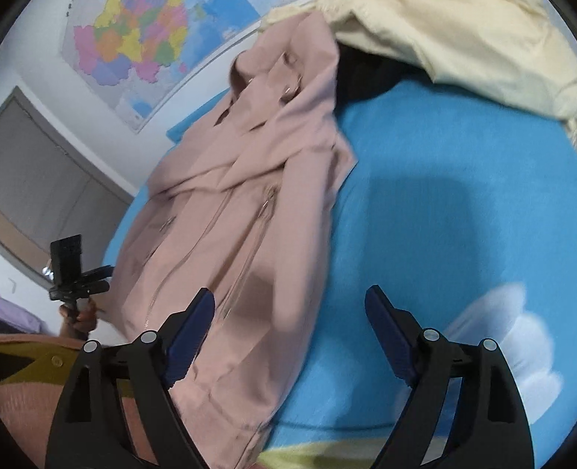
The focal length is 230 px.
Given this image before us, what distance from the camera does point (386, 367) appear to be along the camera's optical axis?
105 mm

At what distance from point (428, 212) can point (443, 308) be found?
0.218 feet

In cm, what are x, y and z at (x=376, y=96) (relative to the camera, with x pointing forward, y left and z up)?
(21.1, -10.1, 15.6)

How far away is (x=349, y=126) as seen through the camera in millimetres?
219

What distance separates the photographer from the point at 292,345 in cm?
12.4

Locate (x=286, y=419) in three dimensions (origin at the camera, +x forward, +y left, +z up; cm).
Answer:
(11.6, 0.1, -12.6)

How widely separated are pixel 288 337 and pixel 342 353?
0.116 ft

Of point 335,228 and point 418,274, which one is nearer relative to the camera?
point 418,274

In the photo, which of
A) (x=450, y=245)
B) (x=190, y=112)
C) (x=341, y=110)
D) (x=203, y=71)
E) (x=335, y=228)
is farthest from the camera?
(x=190, y=112)

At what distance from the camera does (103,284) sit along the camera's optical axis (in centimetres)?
33.3

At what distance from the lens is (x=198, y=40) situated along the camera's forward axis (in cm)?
33.8

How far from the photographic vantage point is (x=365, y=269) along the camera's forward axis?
0.14m

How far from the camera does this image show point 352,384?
0.11 meters

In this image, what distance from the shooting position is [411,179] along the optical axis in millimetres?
154

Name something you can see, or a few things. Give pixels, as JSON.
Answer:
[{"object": "wall map", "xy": [148, 39]}, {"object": "cream garment", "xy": [455, 39]}]

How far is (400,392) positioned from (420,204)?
124 millimetres

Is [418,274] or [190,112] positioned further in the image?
[190,112]

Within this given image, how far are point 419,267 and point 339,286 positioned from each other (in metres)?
0.06
